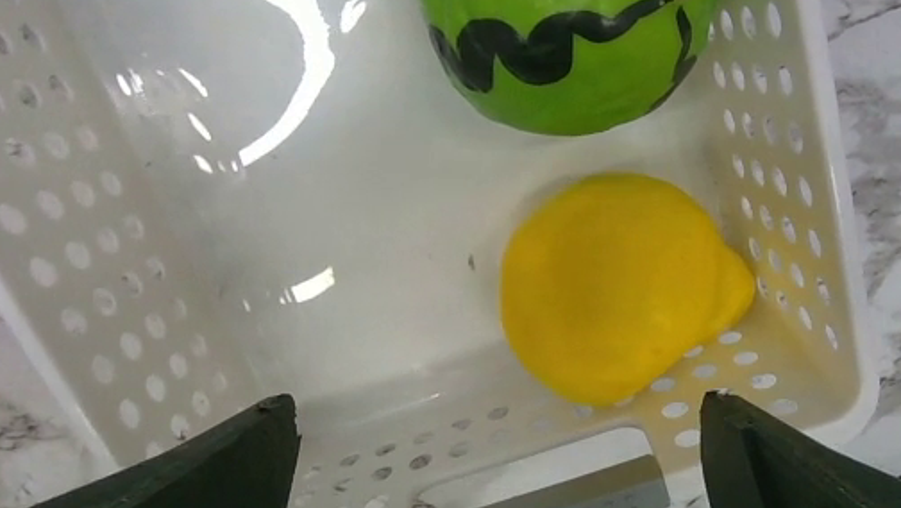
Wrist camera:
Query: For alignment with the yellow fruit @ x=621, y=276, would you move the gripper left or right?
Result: right
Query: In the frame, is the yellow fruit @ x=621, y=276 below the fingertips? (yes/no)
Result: No
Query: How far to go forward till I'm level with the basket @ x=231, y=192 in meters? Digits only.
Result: 0.110
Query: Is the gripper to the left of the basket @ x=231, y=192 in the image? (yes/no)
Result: No
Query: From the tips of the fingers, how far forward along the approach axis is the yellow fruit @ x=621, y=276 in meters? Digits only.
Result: 0.053
